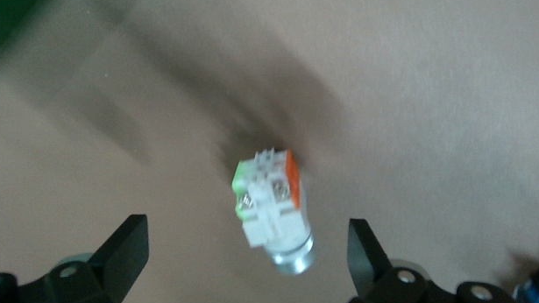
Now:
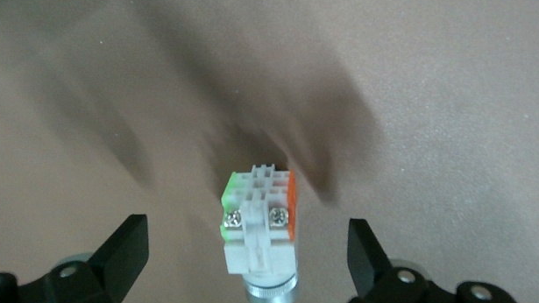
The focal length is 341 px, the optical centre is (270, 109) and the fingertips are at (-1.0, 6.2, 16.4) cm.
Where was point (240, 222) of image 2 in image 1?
[251, 201]
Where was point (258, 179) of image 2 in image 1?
[261, 162]
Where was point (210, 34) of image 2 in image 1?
[195, 49]
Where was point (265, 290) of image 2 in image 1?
[285, 255]
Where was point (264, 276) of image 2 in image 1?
[281, 243]
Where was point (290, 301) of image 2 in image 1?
[310, 262]
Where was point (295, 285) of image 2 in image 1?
[312, 247]
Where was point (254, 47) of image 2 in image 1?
[234, 52]
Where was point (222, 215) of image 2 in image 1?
[235, 199]
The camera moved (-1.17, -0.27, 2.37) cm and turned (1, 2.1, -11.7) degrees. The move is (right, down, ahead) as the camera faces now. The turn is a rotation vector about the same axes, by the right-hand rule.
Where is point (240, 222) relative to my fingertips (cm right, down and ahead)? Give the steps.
Match in image 1: (251, 201)
Lens distortion: small
With the camera's turn undone = (251, 201) rotated by (-1, -2.1, 11.7) degrees = (219, 201)
Disparity in x = 219 − 240 = -21 px
Pixels from centre = 219 − 270 = -51 px
Depth = (focal length × move right − pixels from centre × move ahead) / disparity = (341 × (-1.17) − (-51) × 2.37) / (-21) = (-398.97 − (-120.87)) / (-21) = -278.1 / (-21) = 13.2 cm
Right of the camera = (x − centre x) × depth / focal length = (240 − 270) × 13.2 / 341 = -1.2 cm
Down from the camera = (y − centre y) × depth / focal length = (222 − 109) × 13.2 / 341 = 4.4 cm
Offset = (right, down, depth) − fingertips = (-1.2, 4.4, 13.2) − (-1.0, 6.2, 16.4) = (-0.2, -1.8, -3.2) cm
Is that point where the fingertips would close? no
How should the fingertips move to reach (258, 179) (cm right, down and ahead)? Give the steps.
Match in image 1: (261, 162)
Lens distortion: small
With the camera's turn undone = (261, 162) rotated by (-1, -2.1, 11.7) degrees = (237, 164)
Disparity in x = 237 − 258 = -21 px
Pixels from centre = 237 − 270 = -33 px
Depth = (focal length × move right − pixels from centre × move ahead) / disparity = (341 × (-1.17) − (-33) × 2.37) / (-21) = (-398.97 − (-78.21)) / (-21) = -320.76 / (-21) = 15.3 cm
Right of the camera = (x − centre x) × depth / focal length = (258 − 270) × 15.3 / 341 = -0.5 cm
Down from the camera = (y − centre y) × depth / focal length = (179 − 109) × 15.3 / 341 = 3.1 cm
Offset = (right, down, depth) − fingertips = (-0.5, 3.1, 15.3) − (-1.0, 6.2, 16.4) = (0.5, -3.1, -1.1) cm
Is that point where the fingertips would close? no
